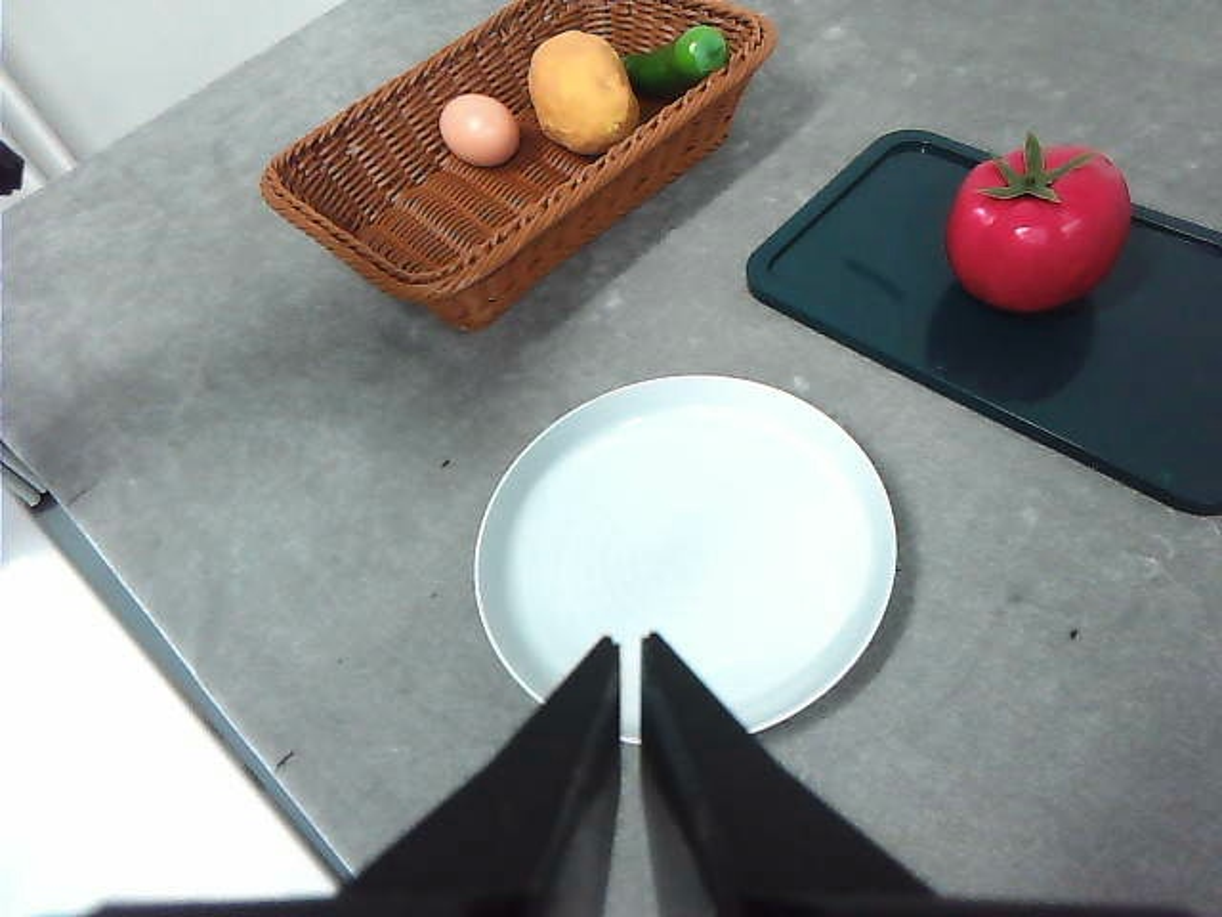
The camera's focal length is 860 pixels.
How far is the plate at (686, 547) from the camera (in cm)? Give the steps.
Actual size ≈ 18.6 cm
Opposite edges: (483, 519), (894, 575)
Size in pixels = √((894 − 483)² + (575 − 519)²) = 415 px
Distance from the camera = focal length × actual size / size in pixels = 860 × 18.6 / 415 = 38.5 cm
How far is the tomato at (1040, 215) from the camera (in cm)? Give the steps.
Actual size ≈ 7.9 cm
Opposite edges: (1016, 310), (1058, 145)
Size in pixels = √((1058 − 1016)² + (310 − 145)²) = 170 px
Distance from the camera = focal length × actual size / size in pixels = 860 × 7.9 / 170 = 40.0 cm
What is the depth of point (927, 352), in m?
0.433
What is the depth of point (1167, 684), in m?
0.327
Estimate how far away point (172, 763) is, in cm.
38.1
